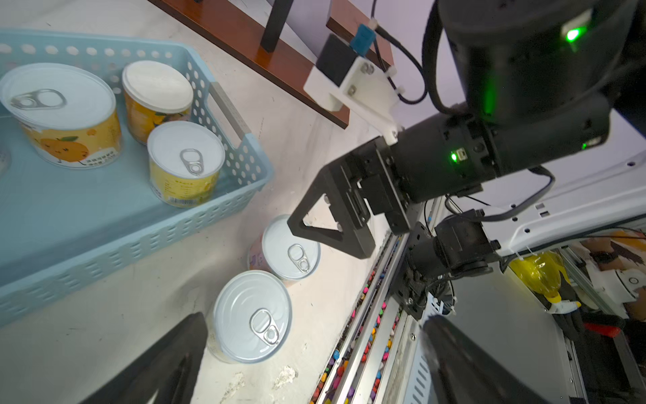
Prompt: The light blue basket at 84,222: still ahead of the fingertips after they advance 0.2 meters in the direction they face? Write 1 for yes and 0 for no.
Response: 0

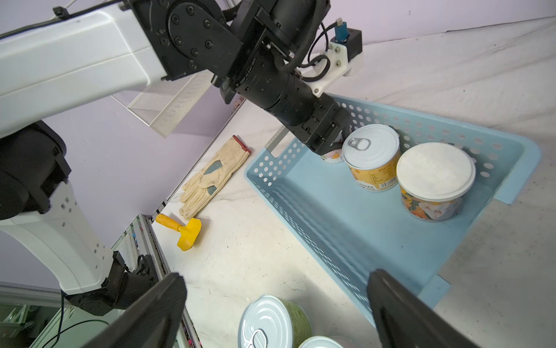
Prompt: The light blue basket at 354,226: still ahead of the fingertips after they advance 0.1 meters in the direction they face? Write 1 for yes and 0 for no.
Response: 1

